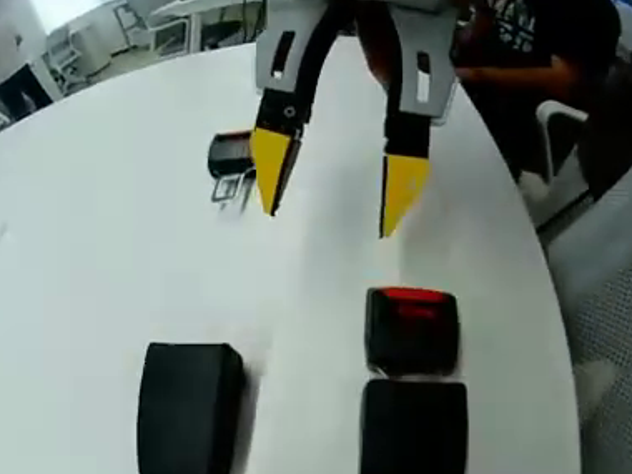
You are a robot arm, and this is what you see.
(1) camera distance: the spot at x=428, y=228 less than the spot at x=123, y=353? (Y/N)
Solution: N
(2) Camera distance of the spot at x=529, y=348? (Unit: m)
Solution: 0.179 m
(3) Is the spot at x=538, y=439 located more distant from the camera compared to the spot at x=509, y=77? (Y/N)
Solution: N
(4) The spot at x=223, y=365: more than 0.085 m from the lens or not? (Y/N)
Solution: Y
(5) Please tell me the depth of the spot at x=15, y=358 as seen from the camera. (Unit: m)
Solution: 0.189 m
